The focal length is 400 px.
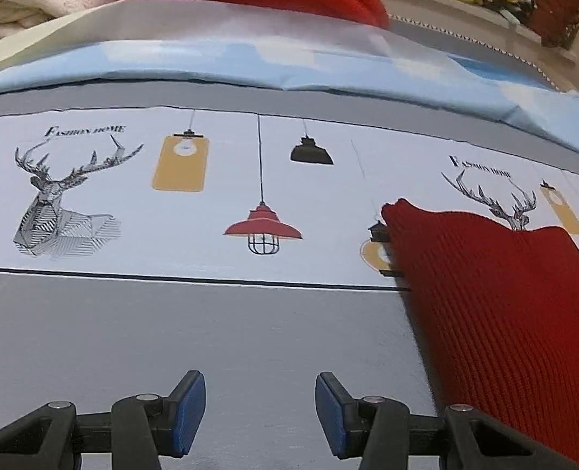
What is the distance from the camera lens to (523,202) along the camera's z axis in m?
0.574

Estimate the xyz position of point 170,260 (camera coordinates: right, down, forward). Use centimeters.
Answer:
(-11.6, 2.3, 38.4)

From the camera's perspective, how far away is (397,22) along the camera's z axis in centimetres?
117.0

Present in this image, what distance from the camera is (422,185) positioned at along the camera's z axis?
1.790ft

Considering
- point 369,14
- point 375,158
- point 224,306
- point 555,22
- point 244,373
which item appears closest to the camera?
point 244,373

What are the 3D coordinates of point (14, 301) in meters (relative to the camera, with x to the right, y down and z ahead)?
(-0.262, 0.057, 0.318)

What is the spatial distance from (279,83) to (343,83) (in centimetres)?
11.9

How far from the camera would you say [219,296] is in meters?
0.364

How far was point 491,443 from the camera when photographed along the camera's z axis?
0.076 meters

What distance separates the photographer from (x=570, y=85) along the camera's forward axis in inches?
47.94

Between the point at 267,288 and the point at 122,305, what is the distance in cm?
13.7

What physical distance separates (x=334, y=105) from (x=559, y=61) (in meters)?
1.308

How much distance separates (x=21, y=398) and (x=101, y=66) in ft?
1.949

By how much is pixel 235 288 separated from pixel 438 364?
20.3cm

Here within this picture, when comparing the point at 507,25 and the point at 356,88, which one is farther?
the point at 507,25

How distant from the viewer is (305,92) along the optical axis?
68.4 centimetres

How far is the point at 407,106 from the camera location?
0.715 metres

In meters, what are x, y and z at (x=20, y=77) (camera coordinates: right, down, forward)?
(-0.490, -0.315, 0.592)

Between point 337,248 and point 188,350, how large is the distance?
19.3cm

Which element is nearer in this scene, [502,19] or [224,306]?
[224,306]

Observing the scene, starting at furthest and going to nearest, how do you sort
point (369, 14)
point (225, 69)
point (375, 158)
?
point (369, 14) → point (225, 69) → point (375, 158)

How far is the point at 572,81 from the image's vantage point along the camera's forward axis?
129.8 cm

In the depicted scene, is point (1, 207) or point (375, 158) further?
point (375, 158)
